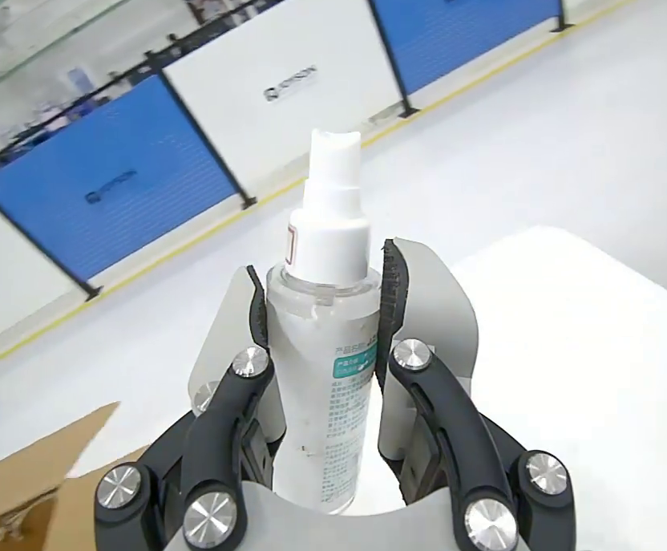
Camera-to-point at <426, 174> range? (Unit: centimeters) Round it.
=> 209 cm
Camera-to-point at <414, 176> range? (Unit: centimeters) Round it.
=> 215 cm
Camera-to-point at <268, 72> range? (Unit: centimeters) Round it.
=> 253 cm
